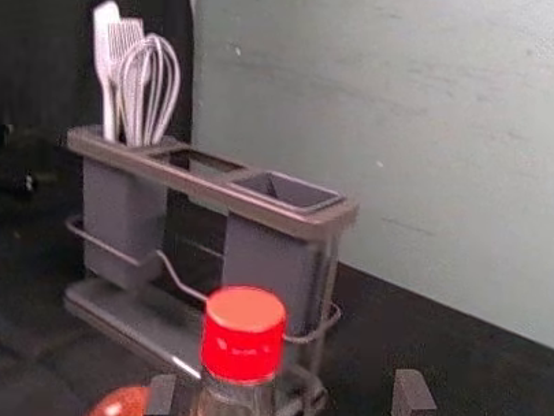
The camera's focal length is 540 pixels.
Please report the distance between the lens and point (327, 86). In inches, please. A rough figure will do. About 36 inches.
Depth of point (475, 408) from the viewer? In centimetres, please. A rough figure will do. About 43 centimetres.
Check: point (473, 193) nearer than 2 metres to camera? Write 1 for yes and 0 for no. 1
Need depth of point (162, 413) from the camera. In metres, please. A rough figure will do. About 0.14 metres.
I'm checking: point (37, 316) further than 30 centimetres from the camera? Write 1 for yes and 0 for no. 1
